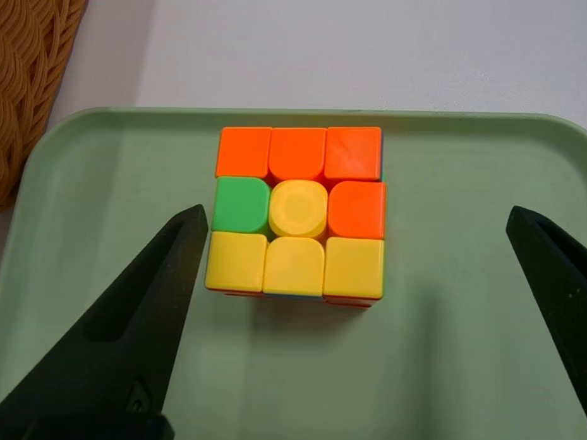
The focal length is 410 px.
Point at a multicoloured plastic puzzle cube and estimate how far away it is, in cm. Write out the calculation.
Position in the image: (296, 208)
Opposite edges: (214, 212), (385, 217)
Apparent size = √((385 - 214)² + (217 - 212)²) = 171 px
Actual size ≈ 5.4 cm
Distance from the camera = focal length · actual size / apparent size = 410 · 5.4 / 171 = 12.9 cm
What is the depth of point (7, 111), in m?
0.18
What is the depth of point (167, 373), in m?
0.09
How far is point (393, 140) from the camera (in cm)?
19.2
